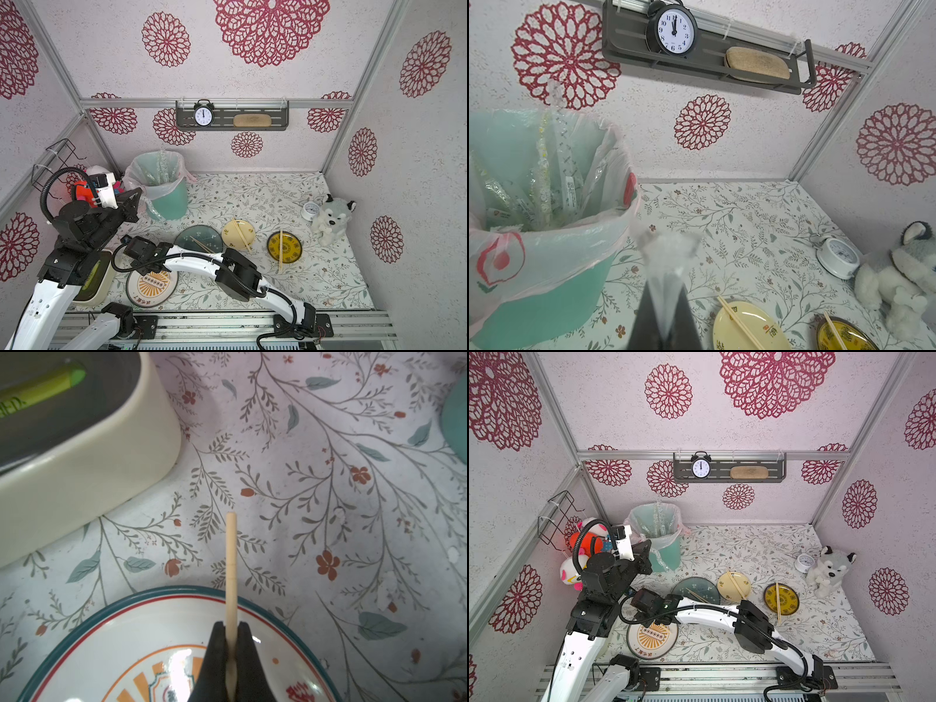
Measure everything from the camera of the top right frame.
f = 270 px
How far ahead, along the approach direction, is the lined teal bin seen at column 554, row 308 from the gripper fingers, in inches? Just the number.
5.8
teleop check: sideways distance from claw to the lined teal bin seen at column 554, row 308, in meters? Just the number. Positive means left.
+0.146
